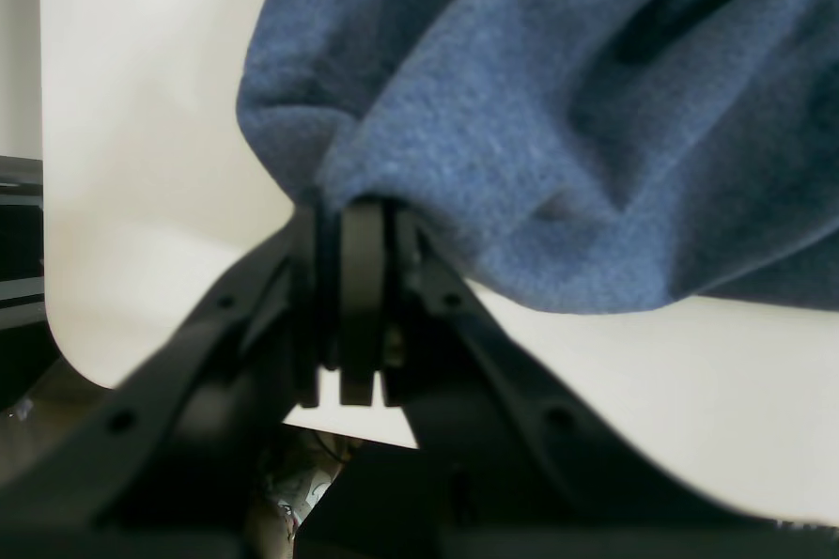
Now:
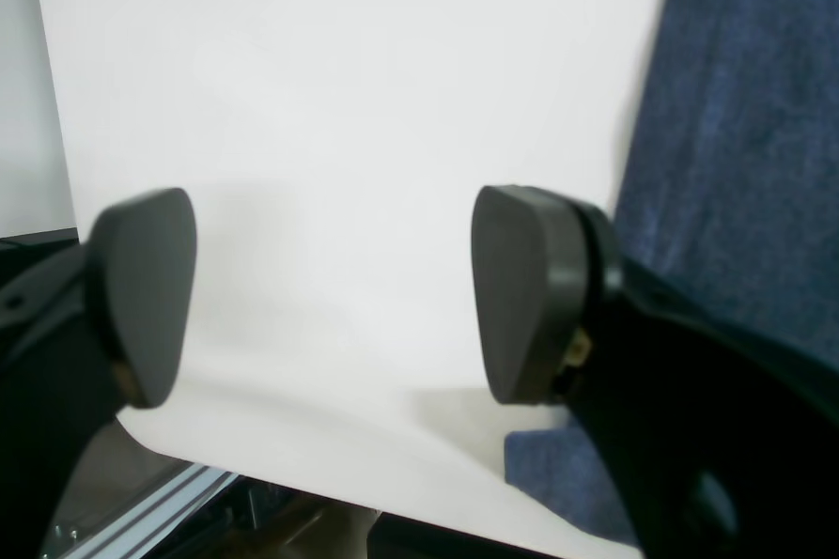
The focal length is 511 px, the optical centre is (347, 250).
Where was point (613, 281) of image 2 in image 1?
on the gripper
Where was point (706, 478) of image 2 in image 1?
on the gripper
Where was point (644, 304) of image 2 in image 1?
on the gripper
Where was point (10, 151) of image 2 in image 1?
out of view
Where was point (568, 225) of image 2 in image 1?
on the gripper
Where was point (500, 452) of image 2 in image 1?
hidden
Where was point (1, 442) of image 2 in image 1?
on the gripper
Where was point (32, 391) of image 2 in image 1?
on the gripper
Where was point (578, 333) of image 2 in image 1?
on the gripper
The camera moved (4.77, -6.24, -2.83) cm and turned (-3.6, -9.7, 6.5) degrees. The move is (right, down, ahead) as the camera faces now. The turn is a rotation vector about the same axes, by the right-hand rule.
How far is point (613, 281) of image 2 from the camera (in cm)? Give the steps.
Same point in image 1: it moves with the camera, so can't triangulate
Depth ≈ 7.3 cm
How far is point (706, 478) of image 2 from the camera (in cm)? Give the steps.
Same point in image 1: it moves with the camera, so can't triangulate
Depth ≈ 6.3 cm
